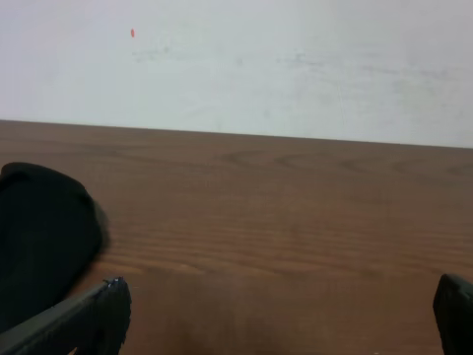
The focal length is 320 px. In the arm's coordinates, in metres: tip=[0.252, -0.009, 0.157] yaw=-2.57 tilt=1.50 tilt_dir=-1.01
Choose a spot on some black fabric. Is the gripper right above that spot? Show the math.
Black fabric: at (30, 230)
Going straight down, the gripper lands: below the picture
Gap right in the picture ≈ -0.208 m
Gap up in the picture ≈ 0.156 m
Picture right, in the arm's axes = (cos(yaw), sin(yaw)) = (cos(-2.57), sin(-2.57)) = (-0.841, -0.541)
Picture up, in the arm's axes = (-sin(yaw), cos(yaw)) = (0.541, -0.841)
Move = gap right × picture right + gap up × picture up = -0.208 × (-0.841, -0.541) + 0.156 × (0.541, -0.841) = (0.259, -0.019) m
New position = tip + move = (0.252, -0.009) + (0.259, -0.019) = (0.511, -0.028) m
Length of the move = √(0.259² + (-0.019)²) = 0.260 m
Lined up (within 0.02 m)? 0.260 ≥ 0.02, so no
